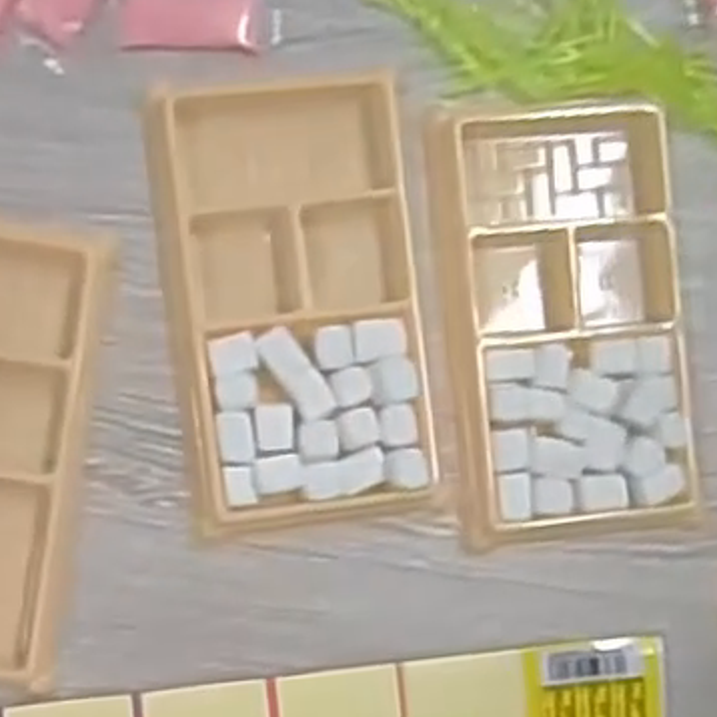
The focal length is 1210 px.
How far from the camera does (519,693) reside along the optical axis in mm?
369

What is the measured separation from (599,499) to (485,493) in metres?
0.036

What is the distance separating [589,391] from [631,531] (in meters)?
0.046

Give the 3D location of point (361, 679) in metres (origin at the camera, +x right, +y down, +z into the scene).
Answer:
(0.001, 0.097, 0.357)

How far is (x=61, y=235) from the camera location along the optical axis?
35.6cm

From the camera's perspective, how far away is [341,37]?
387 millimetres

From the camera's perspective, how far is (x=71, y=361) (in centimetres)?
35.0

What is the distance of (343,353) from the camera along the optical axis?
36.5 centimetres

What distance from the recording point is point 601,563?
1.274 feet

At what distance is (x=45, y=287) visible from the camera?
1.155ft

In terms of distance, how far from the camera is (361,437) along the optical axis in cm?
36.2

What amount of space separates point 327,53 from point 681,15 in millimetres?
116

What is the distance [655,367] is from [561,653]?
0.094m

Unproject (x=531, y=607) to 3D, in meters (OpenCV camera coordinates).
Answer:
(0.055, 0.080, 0.381)

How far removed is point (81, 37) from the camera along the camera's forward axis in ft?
1.210

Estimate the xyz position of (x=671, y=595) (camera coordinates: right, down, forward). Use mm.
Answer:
(100, 77, 388)
